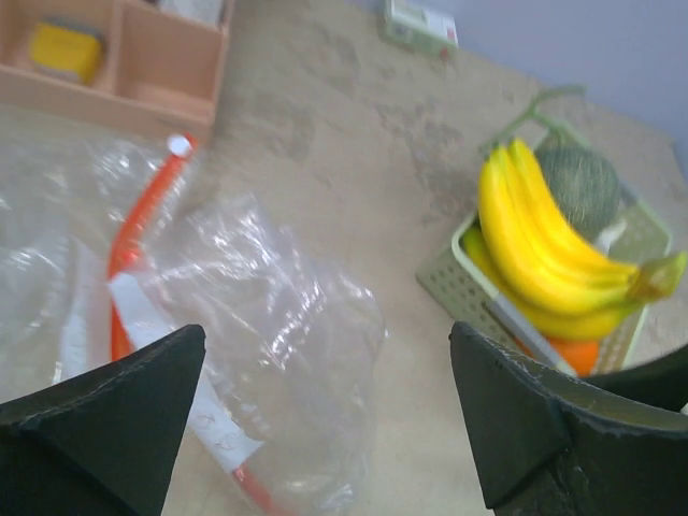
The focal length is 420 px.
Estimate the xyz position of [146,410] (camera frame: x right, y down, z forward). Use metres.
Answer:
(-0.050, 0.037, 0.103)

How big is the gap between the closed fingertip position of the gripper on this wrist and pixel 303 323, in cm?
23.3

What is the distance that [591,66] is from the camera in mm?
680

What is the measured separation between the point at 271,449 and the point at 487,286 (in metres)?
0.22

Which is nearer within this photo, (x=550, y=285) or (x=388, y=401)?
(x=550, y=285)

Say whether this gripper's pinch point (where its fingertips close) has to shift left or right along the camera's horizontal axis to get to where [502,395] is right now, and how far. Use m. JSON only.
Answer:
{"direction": "right", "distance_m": 0.046}

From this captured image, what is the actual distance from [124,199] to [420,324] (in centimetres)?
29.8

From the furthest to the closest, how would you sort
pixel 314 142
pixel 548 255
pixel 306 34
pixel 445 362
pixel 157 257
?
pixel 306 34 > pixel 314 142 > pixel 445 362 > pixel 548 255 > pixel 157 257

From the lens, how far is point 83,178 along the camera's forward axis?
34.9 cm

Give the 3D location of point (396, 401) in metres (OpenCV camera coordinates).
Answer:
(0.043, 0.128, 0.383)

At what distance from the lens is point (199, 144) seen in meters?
0.40

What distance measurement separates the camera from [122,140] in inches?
14.90

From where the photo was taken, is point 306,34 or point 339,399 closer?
point 339,399

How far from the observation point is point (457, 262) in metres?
0.37

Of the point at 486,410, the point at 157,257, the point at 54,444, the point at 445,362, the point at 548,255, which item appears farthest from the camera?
the point at 445,362

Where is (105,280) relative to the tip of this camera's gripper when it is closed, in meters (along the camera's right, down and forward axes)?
(-0.153, -0.013, 0.126)

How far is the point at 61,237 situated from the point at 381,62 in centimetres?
43.5

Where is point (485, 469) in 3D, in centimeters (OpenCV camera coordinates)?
(3.7, 5.7, 11.3)

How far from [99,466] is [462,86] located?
0.64 m

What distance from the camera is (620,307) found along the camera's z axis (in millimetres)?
346

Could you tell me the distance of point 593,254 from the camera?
38.9 cm

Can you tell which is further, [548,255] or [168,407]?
[548,255]

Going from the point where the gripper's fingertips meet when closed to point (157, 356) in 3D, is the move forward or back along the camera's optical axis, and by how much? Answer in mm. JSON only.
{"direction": "back", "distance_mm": 39}

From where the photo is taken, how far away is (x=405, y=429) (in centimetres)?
37.6

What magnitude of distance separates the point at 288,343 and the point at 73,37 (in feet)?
1.02

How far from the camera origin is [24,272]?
0.31 metres

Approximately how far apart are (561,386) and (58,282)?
339 mm
